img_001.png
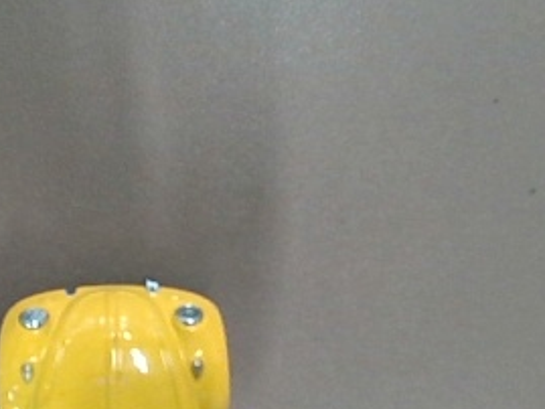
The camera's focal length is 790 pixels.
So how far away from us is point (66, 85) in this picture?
Its depth is about 16.5 cm.

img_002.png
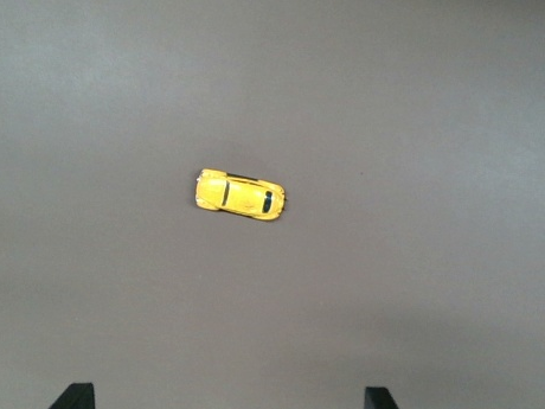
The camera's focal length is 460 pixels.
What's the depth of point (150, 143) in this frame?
The camera is 56.4 cm from point (150, 143).

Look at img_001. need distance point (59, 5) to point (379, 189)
8.0 cm or so.

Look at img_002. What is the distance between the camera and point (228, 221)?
Roughly 57.3 cm.

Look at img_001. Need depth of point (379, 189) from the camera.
It's roughly 18.0 cm from the lens.

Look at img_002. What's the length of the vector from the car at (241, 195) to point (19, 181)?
My estimate is 28.0 cm.

